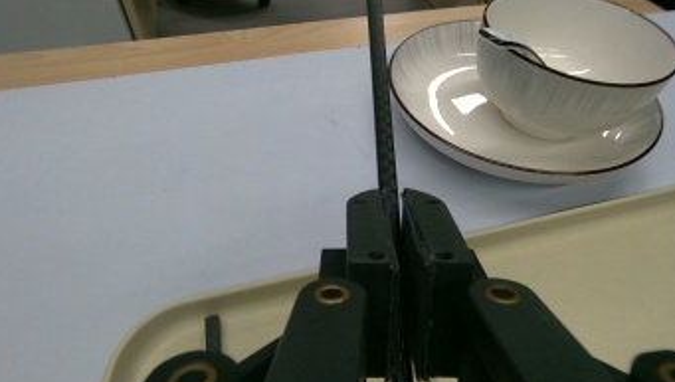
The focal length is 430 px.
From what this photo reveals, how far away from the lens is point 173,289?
210mm

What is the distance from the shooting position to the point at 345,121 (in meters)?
0.305

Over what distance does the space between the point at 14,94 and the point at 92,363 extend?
0.238m

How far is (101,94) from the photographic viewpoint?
1.058 ft

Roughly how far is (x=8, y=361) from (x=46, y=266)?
4.9 centimetres

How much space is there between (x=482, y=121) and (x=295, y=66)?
0.511ft

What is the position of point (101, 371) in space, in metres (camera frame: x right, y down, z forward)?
(-0.101, 0.077, 0.183)

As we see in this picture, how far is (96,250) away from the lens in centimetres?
22.5

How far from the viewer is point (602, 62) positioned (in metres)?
0.284

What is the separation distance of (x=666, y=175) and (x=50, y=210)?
0.380 m

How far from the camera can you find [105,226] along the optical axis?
0.775 ft

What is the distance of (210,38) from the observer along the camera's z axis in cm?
42.0

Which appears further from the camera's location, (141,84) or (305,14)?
(305,14)

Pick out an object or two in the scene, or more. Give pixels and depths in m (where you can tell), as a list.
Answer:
- tray [624, 262]: 0.224 m
- rod [381, 94]

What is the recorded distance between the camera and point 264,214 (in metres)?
0.245

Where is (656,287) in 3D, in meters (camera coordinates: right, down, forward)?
(0.163, 0.050, 0.213)

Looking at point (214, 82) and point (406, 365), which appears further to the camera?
point (214, 82)

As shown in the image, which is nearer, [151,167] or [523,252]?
[523,252]
